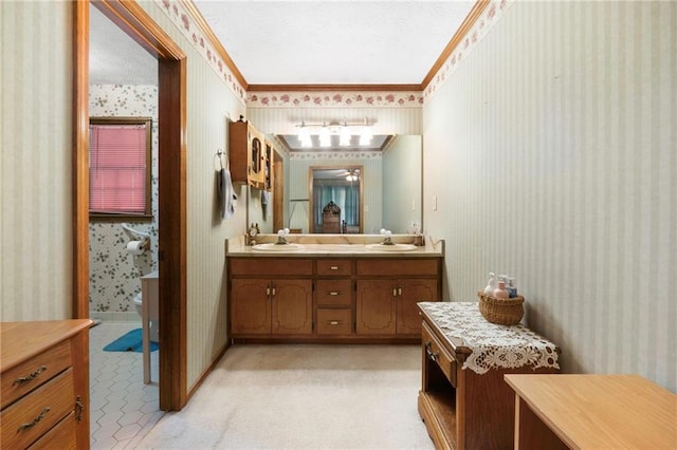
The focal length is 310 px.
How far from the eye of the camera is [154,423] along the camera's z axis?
68.2 inches

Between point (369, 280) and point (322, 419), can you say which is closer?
point (322, 419)

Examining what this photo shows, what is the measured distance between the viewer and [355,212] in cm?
322

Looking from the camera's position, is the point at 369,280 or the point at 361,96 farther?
the point at 361,96

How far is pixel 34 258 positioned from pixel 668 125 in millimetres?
1963

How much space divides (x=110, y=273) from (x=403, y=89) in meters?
3.63

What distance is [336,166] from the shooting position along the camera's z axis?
3.23 meters

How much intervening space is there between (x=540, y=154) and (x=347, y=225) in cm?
204

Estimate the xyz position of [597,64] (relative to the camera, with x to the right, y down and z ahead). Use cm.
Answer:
(92, -57, 109)

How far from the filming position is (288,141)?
3.23 m

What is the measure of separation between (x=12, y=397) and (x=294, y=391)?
5.26ft

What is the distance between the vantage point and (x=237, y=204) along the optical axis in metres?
2.87

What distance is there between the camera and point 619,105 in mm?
1003

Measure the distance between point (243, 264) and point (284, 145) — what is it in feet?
4.41

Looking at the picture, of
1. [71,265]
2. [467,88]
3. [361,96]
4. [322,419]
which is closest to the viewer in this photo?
[71,265]

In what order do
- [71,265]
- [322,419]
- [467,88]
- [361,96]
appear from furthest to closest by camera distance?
[361,96]
[467,88]
[322,419]
[71,265]

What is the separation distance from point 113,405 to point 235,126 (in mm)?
2197

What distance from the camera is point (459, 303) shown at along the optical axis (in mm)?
1762

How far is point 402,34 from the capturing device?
2.21m

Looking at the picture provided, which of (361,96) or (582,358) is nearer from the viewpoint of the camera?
(582,358)

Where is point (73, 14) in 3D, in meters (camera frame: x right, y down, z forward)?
(-0.97, -0.77, 1.12)

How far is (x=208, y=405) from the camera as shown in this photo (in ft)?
6.19

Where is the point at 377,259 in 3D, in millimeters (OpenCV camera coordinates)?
(339, 302, 2682)
